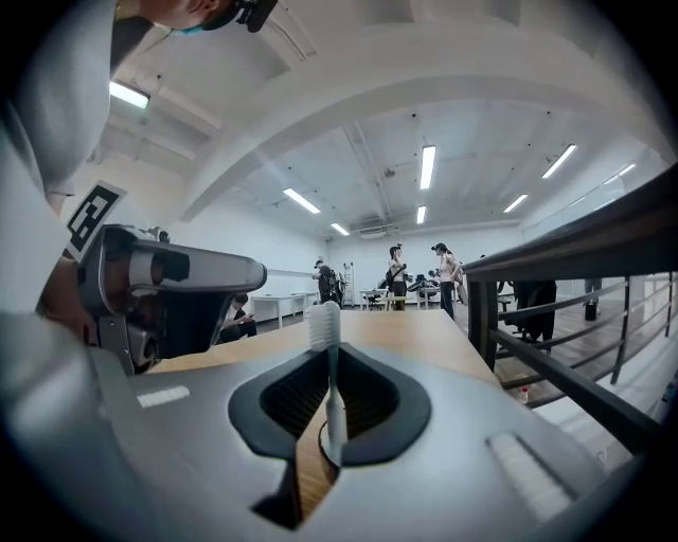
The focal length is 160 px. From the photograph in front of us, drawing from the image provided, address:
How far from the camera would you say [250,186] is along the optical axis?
2883 mm

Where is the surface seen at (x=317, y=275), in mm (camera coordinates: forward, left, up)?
(3561, 475, -184)

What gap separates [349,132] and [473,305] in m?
2.74

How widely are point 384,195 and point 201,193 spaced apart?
370.3 cm

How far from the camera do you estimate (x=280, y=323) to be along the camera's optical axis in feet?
10.83

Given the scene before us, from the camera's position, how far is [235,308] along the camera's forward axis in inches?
71.70

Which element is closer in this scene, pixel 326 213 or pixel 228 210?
pixel 228 210

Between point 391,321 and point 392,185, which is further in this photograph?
point 392,185

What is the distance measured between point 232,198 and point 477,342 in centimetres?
404.4

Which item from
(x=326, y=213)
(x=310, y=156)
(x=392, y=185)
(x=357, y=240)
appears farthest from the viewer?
(x=357, y=240)

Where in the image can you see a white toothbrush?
[331, 386]

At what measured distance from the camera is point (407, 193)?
3.81m

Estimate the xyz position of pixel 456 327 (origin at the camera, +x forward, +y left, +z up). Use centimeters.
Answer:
(52.4, -46.4, -23.7)

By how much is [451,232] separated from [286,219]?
192.50 inches

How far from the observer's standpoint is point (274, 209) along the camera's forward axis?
3857mm

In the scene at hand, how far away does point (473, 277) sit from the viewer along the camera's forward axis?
0.47 meters

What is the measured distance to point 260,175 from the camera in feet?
8.59

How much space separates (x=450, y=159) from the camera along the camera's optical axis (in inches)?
96.31
